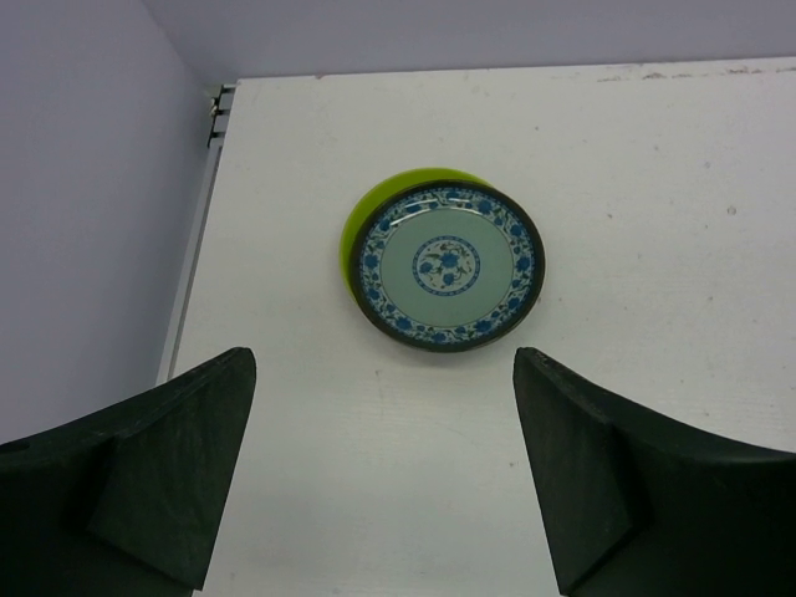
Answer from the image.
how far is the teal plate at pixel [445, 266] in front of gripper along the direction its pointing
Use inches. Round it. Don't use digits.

seven inches

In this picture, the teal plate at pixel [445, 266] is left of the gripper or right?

right

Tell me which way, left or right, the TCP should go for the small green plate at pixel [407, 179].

right

